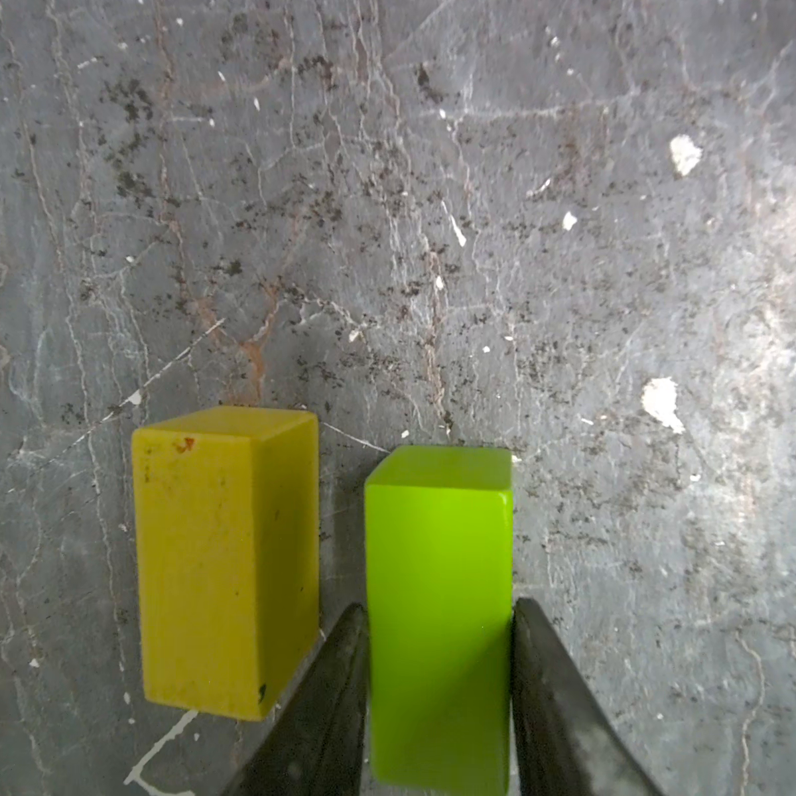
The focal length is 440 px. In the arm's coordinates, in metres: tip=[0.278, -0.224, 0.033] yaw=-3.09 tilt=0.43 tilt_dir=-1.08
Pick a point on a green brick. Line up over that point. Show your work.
Green brick: at (438, 538)
Going straight down, the gripper lands at: (439, 632)
Error right in the picture ≈ 0.001 m
Error up in the picture ≈ 0.024 m
Picture right, in the arm's axes = (cos(yaw), sin(yaw)) = (cos(-3.09), sin(-3.09)) = (-0.999, -0.052)
Picture up, in the arm's axes = (-sin(yaw), cos(yaw)) = (0.052, -0.999)
Move = error right × picture right + error up × picture up = 0.001 × (-0.999, -0.052) + 0.024 × (0.052, -0.999) = (0.000, -0.024) m
New position = tip + move = (0.278, -0.224) + (0.000, -0.024) = (0.278, -0.248) m
Distance to move = √(0.000² + (-0.024)²) = 0.024 m
Lined up before moving (within 0.02 m)? 0.024 ≥ 0.02, so no
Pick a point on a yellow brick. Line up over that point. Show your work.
Yellow brick: at (225, 559)
Going straight down, the gripper lands at: (439, 632)
Error right in the picture ≈ -0.043 m
Error up in the picture ≈ 0.017 m
Picture right, in the arm's axes = (cos(yaw), sin(yaw)) = (cos(-3.09), sin(-3.09)) = (-0.999, -0.052)
Picture up, in the arm's axes = (-sin(yaw), cos(yaw)) = (0.052, -0.999)
Move = error right × picture right + error up × picture up = -0.043 × (-0.999, -0.052) + 0.017 × (0.052, -0.999) = (0.044, -0.015) m
New position = tip + move = (0.278, -0.224) + (0.044, -0.015) = (0.322, -0.239) m
Distance to move = √(0.044² + (-0.015)²) = 0.046 m
Lined up before moving (within 0.02 m)? 0.046 ≥ 0.02, so no
